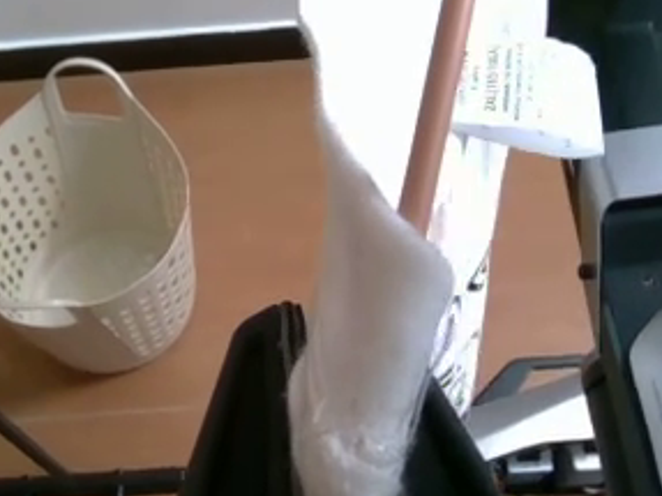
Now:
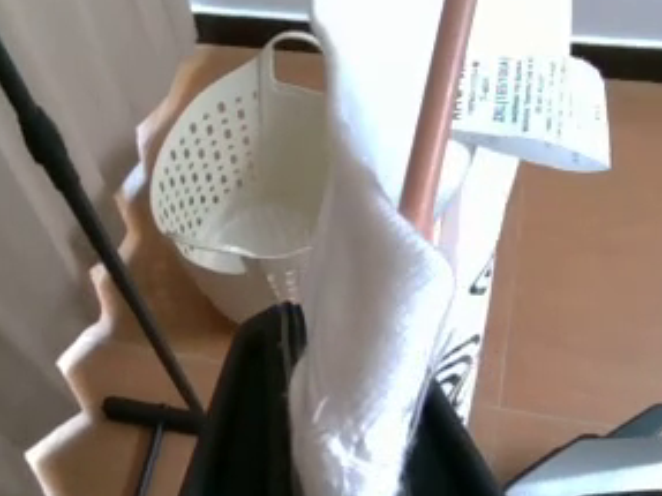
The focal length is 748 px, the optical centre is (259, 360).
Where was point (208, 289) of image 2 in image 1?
[46, 344]
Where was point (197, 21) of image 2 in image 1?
out of view
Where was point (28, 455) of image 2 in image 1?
out of view
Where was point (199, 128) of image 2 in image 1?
out of view
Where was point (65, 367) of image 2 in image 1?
out of view
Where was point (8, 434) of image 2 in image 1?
out of view
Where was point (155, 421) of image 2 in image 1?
out of view
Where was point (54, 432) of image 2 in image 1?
out of view
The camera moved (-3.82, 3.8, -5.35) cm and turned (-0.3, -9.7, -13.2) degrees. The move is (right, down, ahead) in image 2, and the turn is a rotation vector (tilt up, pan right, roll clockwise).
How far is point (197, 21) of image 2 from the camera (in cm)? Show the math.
Same point in image 1: out of view, so can't triangulate
Depth by eye ≈ 170.0 cm
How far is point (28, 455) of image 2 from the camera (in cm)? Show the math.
Same point in image 1: out of view, so can't triangulate
Depth by eye ≈ 135.1 cm
